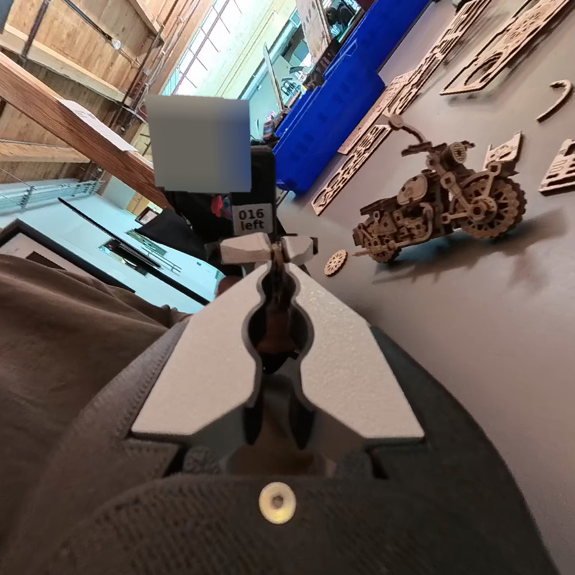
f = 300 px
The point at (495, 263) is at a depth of 6.9 inches.
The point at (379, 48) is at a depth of 32.6 inches.
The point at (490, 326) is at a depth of 6.1 inches.
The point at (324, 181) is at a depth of 24.0 inches.
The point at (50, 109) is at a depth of 66.6 inches.
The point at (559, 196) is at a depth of 6.6 inches.
